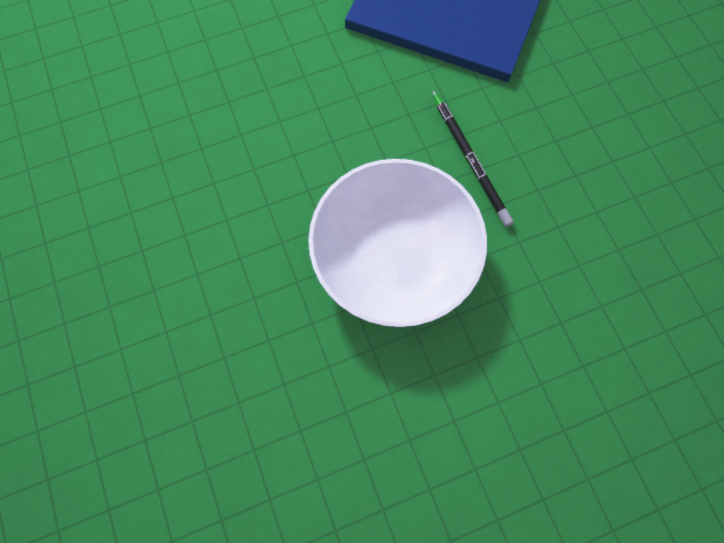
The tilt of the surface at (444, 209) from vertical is 44 deg.
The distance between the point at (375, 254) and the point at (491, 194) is 10.9 cm.
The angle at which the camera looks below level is 73 deg.
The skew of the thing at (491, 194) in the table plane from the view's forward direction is 24 deg.
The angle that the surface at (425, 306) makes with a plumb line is 45 deg.
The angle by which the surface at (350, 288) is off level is 39 deg.
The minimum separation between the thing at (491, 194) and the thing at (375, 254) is 3.6 cm.
